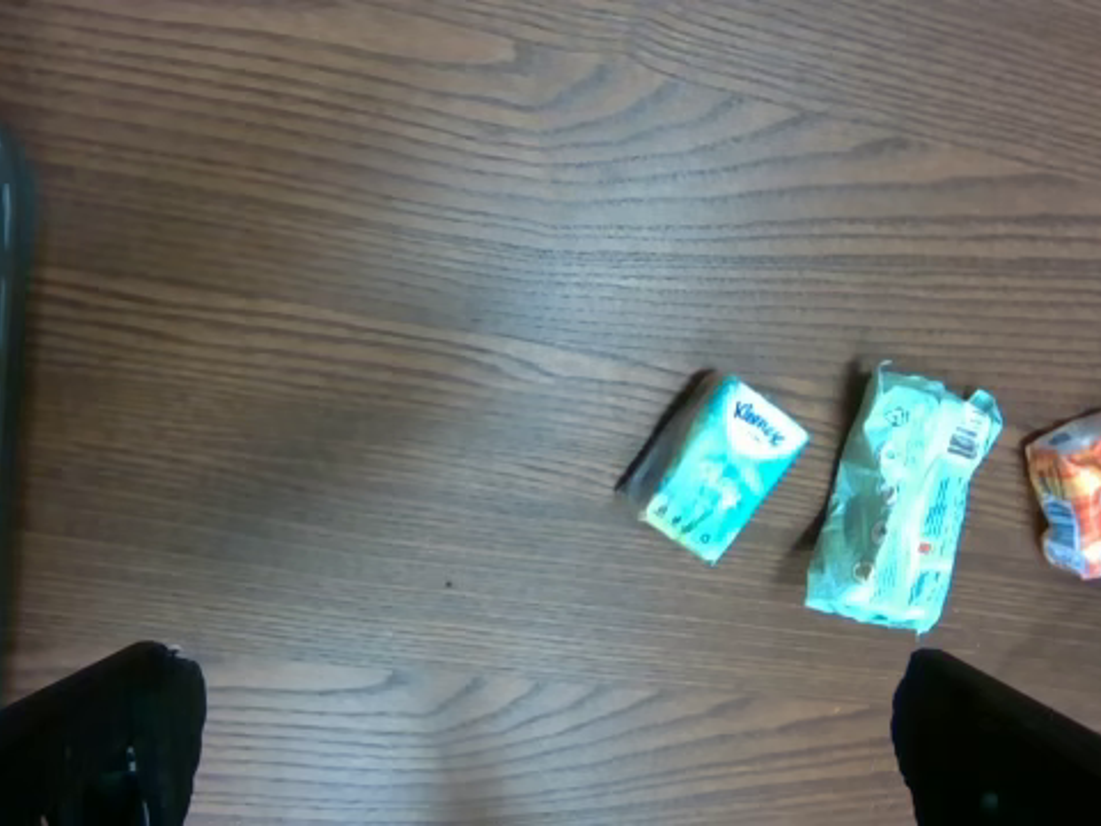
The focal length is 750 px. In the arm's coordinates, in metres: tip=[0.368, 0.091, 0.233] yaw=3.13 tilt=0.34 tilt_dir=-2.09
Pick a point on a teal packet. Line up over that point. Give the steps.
Teal packet: pixel (923, 434)
Spot straight below the gripper: (448, 401)
Gap right in the image ≈ 0.216 m
Gap up in the image ≈ -0.014 m
Image right, in the arm's axes = (cos(yaw), sin(yaw)) = (cos(3.13), sin(3.13)) = (-1.000, 0.012)
Image up, in the arm's axes = (-sin(yaw), cos(yaw)) = (-0.012, -1.000)
Move = gap right * image right + gap up * image up = 0.216 * (-1.000, 0.012) + (-0.014) * (-0.012, -1.000) = (-0.216, 0.017) m
New position = tip + move = (0.368, 0.091) + (-0.216, 0.017) = (0.152, 0.108) m
Distance to move = sqrt((-0.216)^2 + 0.017^2) = 0.217 m
Lined up to begin with (within 0.02 m)? 0.217 >= 0.02, so no
